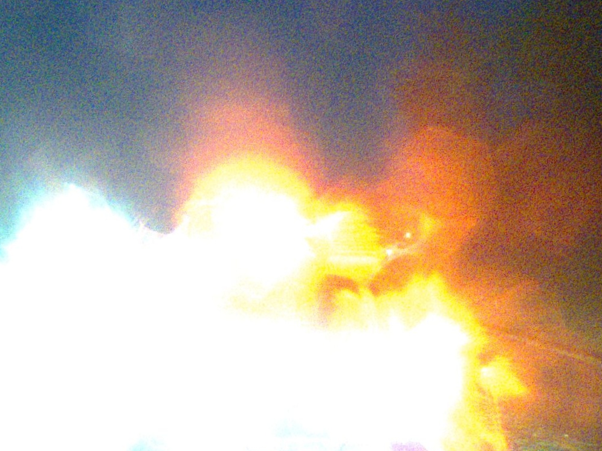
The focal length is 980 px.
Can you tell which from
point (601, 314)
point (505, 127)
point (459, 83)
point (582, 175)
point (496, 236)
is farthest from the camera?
point (459, 83)

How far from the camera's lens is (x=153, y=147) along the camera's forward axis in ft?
17.1

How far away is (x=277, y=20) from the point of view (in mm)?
5252

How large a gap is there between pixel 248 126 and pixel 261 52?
41 cm

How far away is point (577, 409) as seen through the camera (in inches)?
375

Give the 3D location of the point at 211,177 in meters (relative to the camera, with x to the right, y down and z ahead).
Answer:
(-0.49, -0.25, 5.33)

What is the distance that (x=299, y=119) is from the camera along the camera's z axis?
17.4ft

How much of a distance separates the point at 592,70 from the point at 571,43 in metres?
1.67

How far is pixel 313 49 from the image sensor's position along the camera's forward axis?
17.9ft

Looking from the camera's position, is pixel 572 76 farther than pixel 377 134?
Yes

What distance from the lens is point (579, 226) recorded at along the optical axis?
81.0ft

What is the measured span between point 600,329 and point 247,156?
15.3 meters

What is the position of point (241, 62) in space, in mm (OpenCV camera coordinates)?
(-328, -847, 5350)

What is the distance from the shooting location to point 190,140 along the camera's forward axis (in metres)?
5.20

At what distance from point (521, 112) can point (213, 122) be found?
26845 millimetres

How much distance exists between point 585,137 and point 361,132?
20696 mm

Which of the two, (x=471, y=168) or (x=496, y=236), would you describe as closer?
(x=496, y=236)

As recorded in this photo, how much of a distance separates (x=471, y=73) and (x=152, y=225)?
32733 millimetres

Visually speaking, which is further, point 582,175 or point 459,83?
point 459,83

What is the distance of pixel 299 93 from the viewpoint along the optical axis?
5.34 meters

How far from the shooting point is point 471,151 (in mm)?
36829

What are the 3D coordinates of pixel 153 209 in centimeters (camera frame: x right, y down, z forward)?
(-79, -8, 521)

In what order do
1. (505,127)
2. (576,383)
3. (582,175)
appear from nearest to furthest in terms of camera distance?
(576,383), (582,175), (505,127)
